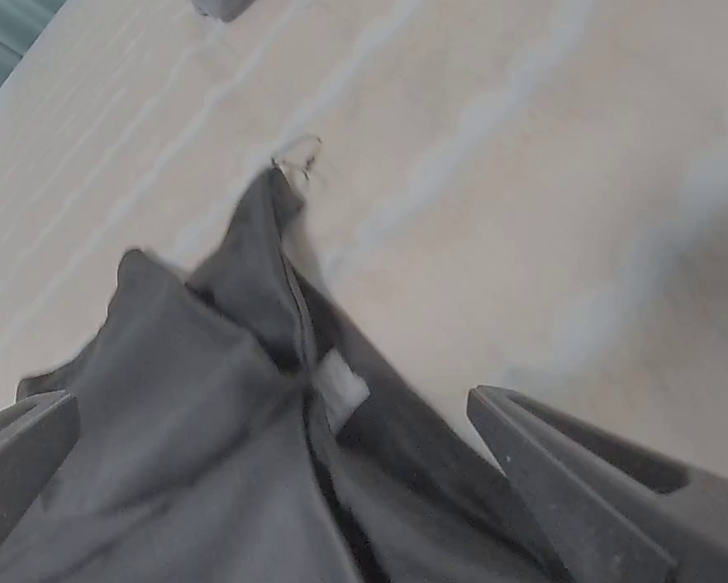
Operator: What distance separates the spot at x=482, y=180 from the camera in centimeters?
Robot: 15.0 centimeters, roughly.
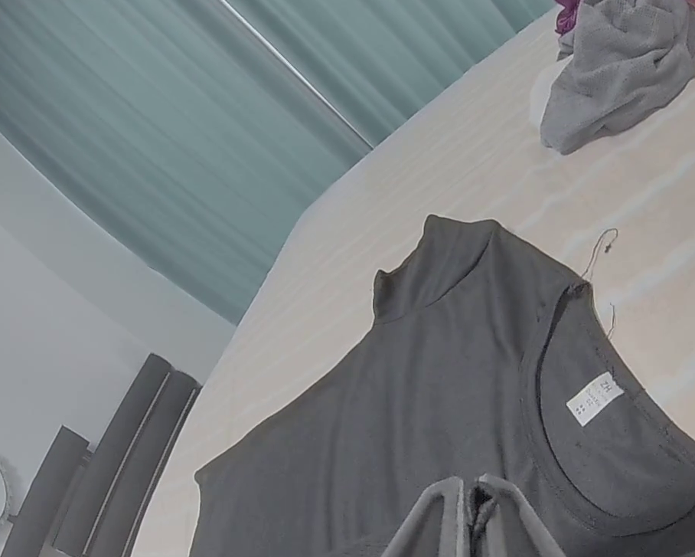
Operator: What distance separates the spot at x=534, y=1 from the camera in centimeters?
Robot: 117.7 centimeters, roughly.
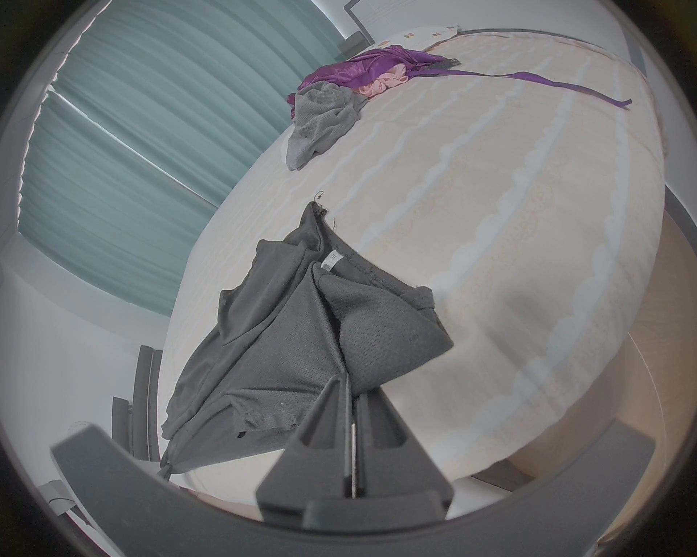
Operator: What distance separates the spot at x=365, y=239 from the camera in centimeters?
Robot: 16.8 centimeters, roughly.
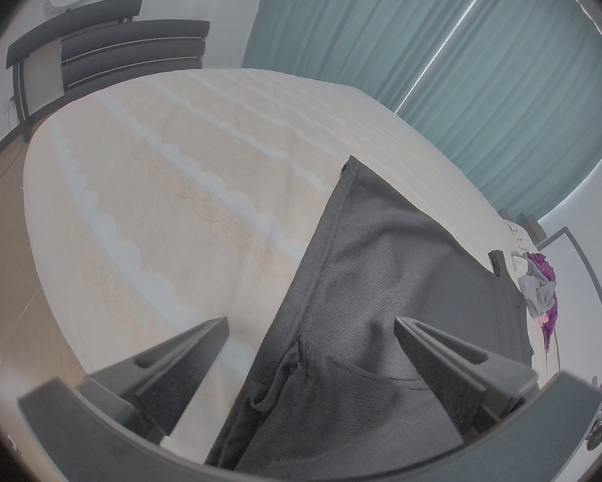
Operator: What distance separates the spot at x=368, y=97 from the camera in centimeters?
Robot: 82.7 centimeters, roughly.
